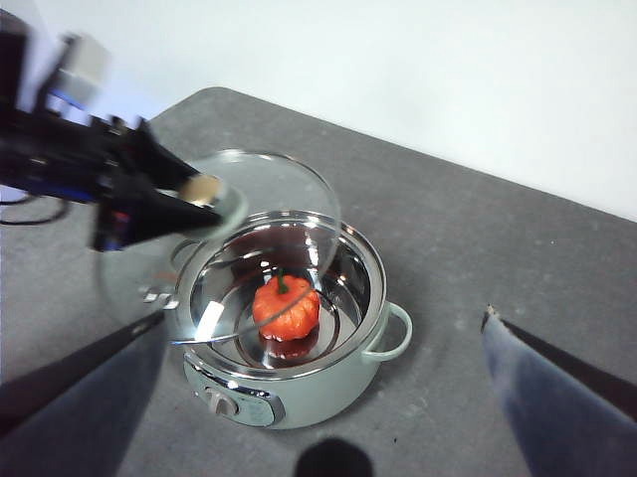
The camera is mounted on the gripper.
* **end effector tip to the green stem distance:** 16.4 inches
